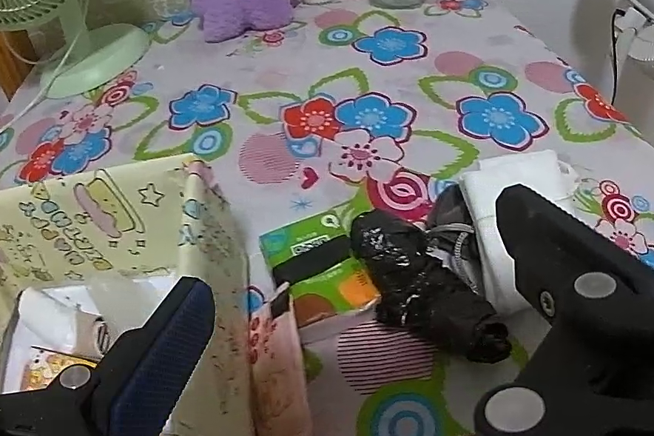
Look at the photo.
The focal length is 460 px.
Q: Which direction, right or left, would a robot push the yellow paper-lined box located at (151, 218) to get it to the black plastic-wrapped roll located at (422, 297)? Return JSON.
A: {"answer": "right"}
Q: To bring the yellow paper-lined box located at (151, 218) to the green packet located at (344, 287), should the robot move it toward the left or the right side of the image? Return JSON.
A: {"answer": "right"}
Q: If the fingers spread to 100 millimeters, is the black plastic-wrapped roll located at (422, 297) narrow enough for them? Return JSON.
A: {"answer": true}
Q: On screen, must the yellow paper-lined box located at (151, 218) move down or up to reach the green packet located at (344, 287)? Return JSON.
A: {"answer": "down"}
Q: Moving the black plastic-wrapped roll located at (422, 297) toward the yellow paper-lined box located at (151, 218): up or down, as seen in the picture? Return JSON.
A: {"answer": "up"}
